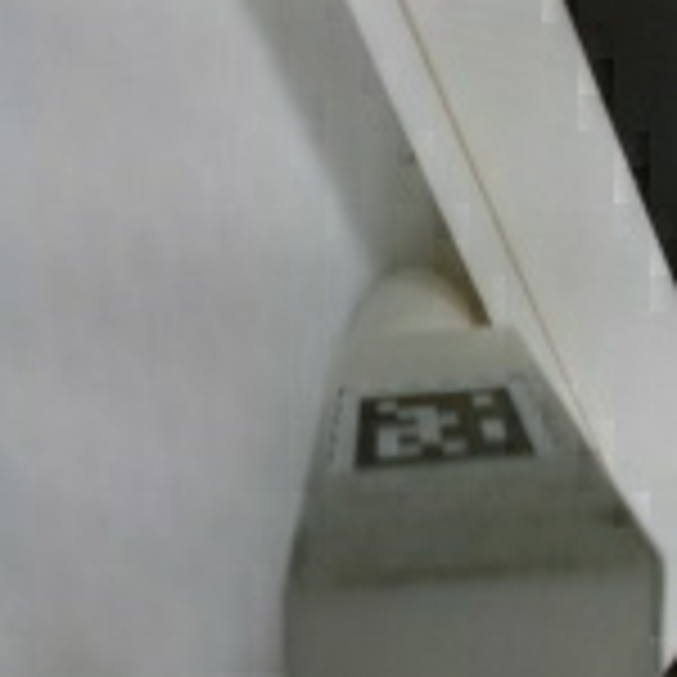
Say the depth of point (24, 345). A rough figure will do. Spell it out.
six inches
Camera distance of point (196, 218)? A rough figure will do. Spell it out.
six inches
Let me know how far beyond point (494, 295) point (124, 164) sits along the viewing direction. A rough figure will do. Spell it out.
one inch
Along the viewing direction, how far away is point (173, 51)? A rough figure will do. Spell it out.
five inches
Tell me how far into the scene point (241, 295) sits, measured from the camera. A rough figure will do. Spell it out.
six inches
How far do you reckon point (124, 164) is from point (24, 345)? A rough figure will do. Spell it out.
one inch
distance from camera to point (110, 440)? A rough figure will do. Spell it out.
six inches
